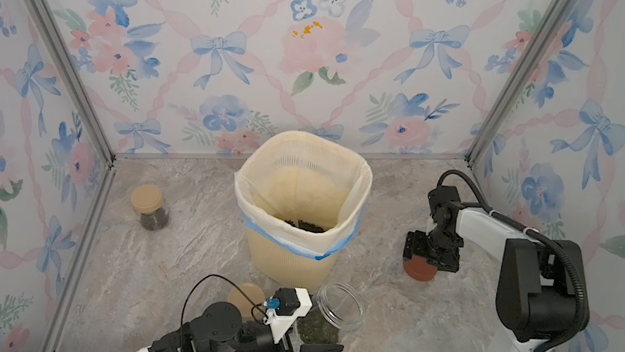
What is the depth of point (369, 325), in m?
0.894
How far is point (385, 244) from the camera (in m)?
1.031
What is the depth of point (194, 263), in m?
0.992
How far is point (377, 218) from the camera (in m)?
1.093
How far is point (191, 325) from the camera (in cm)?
52.6
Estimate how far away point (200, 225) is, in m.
1.070
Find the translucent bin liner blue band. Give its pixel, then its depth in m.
(304, 198), 0.997 m
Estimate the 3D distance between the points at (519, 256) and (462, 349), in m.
0.434
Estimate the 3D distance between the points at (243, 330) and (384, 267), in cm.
52.1
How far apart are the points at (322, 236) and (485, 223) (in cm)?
27.7
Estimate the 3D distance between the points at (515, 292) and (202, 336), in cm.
43.1
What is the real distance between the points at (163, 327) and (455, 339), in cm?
67.1
